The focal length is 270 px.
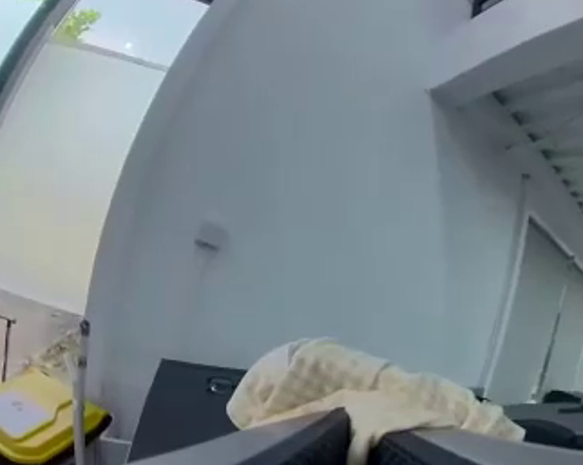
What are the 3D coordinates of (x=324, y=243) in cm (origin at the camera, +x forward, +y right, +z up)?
(115.8, 14.0, -4.4)

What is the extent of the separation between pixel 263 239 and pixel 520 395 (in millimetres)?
3066

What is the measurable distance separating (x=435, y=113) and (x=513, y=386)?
258.4 cm

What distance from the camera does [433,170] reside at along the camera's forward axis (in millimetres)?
1370

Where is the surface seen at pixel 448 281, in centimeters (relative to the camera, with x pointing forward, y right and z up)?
(138.6, 89.1, -26.3)

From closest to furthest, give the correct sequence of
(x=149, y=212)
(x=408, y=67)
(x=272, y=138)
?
(x=149, y=212) < (x=272, y=138) < (x=408, y=67)

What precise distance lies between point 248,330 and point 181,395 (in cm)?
50.4

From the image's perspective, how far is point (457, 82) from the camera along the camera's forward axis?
125.1 cm

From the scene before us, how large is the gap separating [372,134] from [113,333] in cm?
135.4

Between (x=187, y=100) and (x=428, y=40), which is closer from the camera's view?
(x=187, y=100)

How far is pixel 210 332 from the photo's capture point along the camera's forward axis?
99.7 cm

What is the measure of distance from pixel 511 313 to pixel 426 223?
1.42 meters

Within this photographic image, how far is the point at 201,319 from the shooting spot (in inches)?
39.03

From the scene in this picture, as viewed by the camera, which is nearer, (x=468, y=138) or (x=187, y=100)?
(x=187, y=100)

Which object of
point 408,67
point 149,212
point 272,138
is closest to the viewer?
point 149,212

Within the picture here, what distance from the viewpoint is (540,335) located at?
2.01 meters

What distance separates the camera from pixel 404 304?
1.28 meters

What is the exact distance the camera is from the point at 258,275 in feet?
3.50

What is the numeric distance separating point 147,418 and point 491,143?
86.82 inches

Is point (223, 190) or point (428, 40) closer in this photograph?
point (223, 190)

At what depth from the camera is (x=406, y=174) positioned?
4.301 ft

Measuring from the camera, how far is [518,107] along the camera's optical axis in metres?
1.40

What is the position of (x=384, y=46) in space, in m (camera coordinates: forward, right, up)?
(1.303, 0.451, 1.014)
